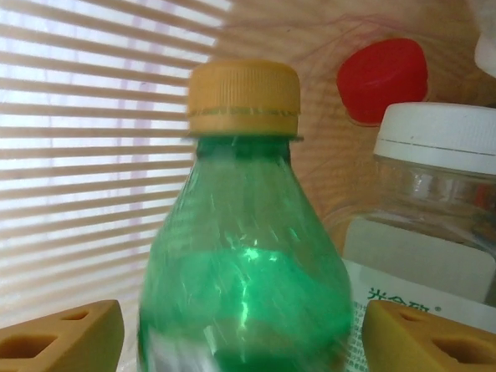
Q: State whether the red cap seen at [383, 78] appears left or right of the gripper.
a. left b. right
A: b. right
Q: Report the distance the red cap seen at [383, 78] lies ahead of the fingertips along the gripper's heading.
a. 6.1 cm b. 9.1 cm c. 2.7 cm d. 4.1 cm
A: a. 6.1 cm
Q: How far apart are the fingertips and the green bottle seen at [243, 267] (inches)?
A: 1.0 in
